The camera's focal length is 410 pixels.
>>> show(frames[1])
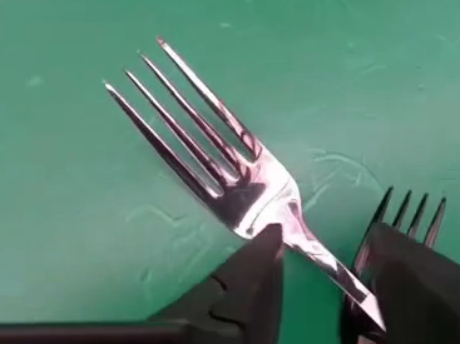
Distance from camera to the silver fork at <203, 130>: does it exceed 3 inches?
yes

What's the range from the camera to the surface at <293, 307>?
approx. 4.9 inches

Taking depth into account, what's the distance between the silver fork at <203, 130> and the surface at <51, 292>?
approx. 2.7 inches

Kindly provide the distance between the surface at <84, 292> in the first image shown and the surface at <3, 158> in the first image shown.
approx. 2.0 inches

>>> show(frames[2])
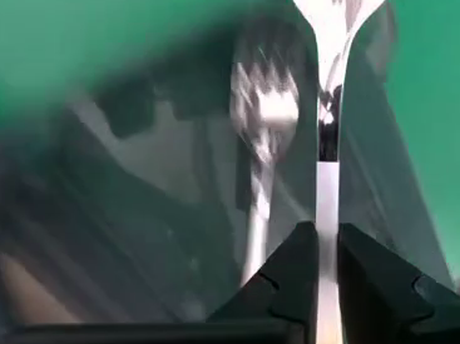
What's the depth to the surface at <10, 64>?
approx. 6.8 inches

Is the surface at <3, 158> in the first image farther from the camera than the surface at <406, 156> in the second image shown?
no

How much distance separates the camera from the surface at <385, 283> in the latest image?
approx. 2.7 inches

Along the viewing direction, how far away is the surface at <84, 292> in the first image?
approx. 5.1 inches

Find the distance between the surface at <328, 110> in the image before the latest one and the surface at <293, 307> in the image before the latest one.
approx. 2.6 inches

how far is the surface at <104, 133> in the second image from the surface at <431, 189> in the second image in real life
approx. 6.8 inches

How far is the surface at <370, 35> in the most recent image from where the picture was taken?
approx. 7.1 inches

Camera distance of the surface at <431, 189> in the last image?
approx. 8.5 inches

